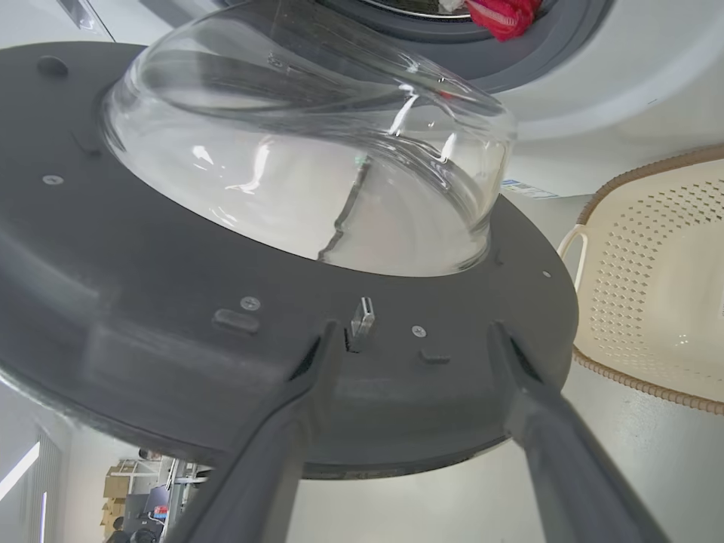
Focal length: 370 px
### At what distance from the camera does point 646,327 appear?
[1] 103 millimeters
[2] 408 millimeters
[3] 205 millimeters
[2] 408 millimeters

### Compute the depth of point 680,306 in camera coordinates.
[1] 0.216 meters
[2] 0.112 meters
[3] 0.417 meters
[3] 0.417 meters

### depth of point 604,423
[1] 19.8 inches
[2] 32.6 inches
[1] 19.8 inches

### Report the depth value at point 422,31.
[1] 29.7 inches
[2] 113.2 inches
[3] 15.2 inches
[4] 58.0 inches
[3] 15.2 inches

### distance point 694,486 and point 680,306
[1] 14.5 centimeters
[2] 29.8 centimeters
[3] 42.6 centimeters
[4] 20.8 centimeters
[4] 20.8 centimeters

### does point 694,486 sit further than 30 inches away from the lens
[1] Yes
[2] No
[2] No

